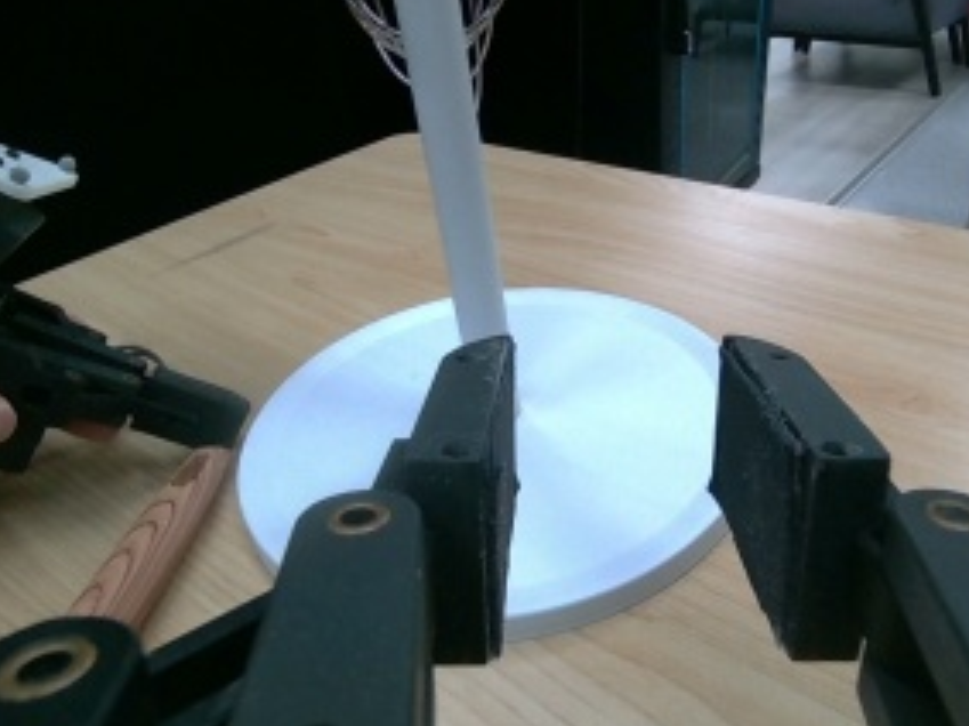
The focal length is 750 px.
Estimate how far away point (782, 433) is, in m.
0.079
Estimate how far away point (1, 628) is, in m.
0.248
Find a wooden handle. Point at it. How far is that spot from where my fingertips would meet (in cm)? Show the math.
Where the fingertips would meet: at (632, 419), depth ≈ 11.2 cm
Wooden handle: at (118, 597), depth ≈ 23.4 cm
Forward = object depth - fingertip depth = 23.4 - 11.2 = 12.2 cm
Right of the fingertips ≈ -15.3 cm
Down from the fingertips ≈ 6.3 cm
Distance = √(forward² + right² + down²) = √(12.2² + (-15.3)² + 6.3²) = 20.6 cm
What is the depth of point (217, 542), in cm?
27.3
